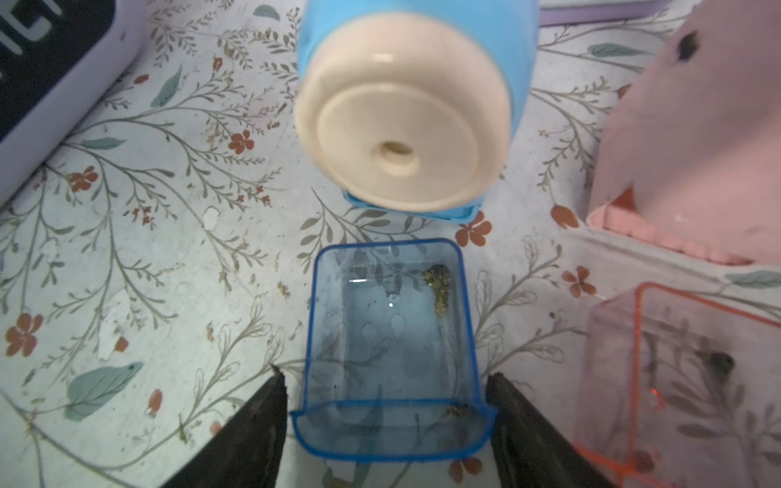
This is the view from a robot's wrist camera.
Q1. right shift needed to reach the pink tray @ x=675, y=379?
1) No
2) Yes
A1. 2)

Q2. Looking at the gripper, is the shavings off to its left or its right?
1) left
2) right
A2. 2)

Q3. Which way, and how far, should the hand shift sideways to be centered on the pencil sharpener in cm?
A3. 0.3 centimeters right

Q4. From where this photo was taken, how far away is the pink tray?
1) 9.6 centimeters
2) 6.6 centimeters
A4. 1)

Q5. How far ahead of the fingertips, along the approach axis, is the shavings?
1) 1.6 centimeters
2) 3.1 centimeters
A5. 2)

